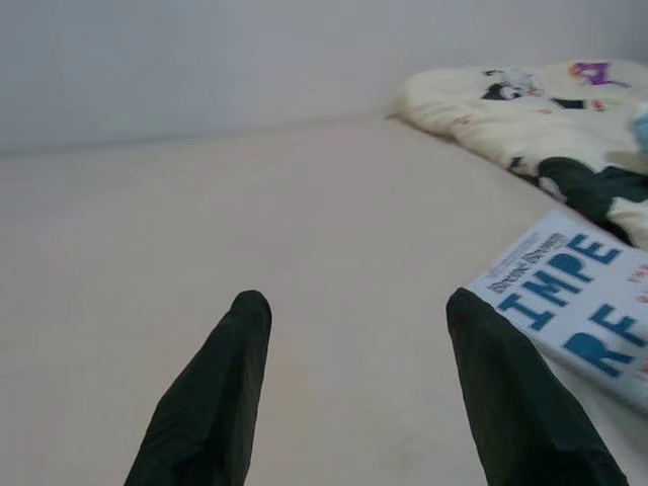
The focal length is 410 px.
distance from camera to pixel [148, 278], in centimetres? Format: JSON
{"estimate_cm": 41.2}
If I'm looking through this camera, how far away is the book near [577, 304], in centimetres? Format: JSON
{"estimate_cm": 32.1}
in the picture how much farther away pixel [167, 104] is than pixel [591, 432]
Give it in centimetres. Format: JSON
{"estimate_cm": 73.6}
Judging from the image, how far is pixel [591, 432] from the book near [577, 304], in centimetres? Format: JSON
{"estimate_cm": 30.4}
